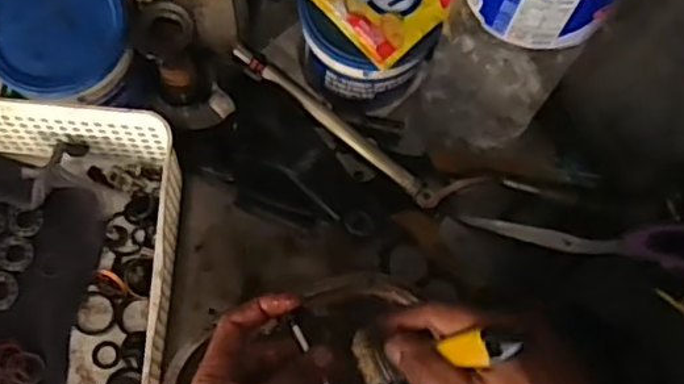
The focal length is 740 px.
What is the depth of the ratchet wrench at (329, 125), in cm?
58.0
